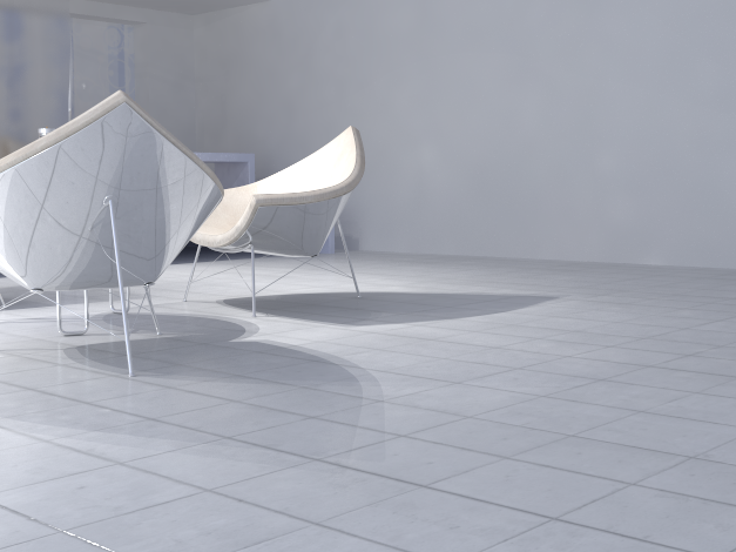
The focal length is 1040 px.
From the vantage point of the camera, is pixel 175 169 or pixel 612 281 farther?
pixel 612 281

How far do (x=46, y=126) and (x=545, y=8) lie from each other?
3.23 m

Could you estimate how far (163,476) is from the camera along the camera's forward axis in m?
1.80

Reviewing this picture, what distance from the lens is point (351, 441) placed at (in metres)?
2.06

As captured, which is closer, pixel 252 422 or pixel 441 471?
pixel 441 471

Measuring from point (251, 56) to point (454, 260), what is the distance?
289cm

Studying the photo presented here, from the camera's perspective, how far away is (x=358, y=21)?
780 centimetres

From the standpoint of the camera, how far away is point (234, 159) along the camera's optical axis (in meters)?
7.91

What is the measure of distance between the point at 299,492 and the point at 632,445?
2.27ft

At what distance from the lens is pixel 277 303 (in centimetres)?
442

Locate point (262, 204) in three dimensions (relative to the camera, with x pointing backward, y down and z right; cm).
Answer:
(-385, -26, -39)

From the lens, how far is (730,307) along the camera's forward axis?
4.23m

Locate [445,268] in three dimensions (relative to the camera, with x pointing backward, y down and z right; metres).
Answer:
(-6.21, -0.05, 0.46)

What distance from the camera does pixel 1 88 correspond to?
644 centimetres

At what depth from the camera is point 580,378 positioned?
2.71 m

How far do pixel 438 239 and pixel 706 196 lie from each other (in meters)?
1.97

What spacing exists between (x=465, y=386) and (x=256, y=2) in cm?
653

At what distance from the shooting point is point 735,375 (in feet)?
9.03

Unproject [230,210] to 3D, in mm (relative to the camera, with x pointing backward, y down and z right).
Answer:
(-4603, -290, -611)

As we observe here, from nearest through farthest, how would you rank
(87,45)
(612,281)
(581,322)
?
(581,322) < (612,281) < (87,45)

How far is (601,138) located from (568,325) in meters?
3.12

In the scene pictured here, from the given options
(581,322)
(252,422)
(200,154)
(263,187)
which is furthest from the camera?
(200,154)

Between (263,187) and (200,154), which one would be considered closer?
(263,187)
